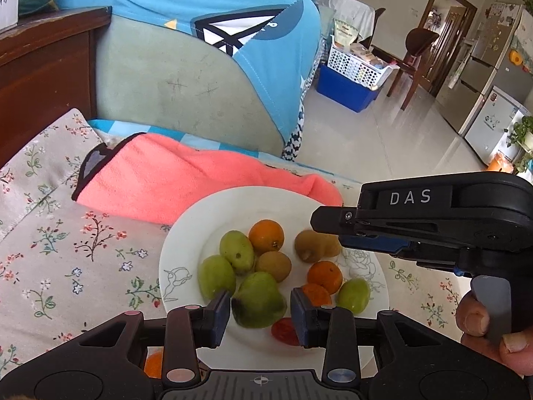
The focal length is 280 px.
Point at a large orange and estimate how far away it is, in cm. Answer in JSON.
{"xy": [326, 274], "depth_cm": 21.7}
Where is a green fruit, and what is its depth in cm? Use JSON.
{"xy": [215, 271], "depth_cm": 19.5}
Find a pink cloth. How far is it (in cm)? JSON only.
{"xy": [156, 176], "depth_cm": 25.2}
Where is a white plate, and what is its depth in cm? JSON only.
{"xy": [192, 239], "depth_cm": 22.7}
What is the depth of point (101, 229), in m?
0.224
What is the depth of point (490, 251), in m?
0.089
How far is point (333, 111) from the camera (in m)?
1.446
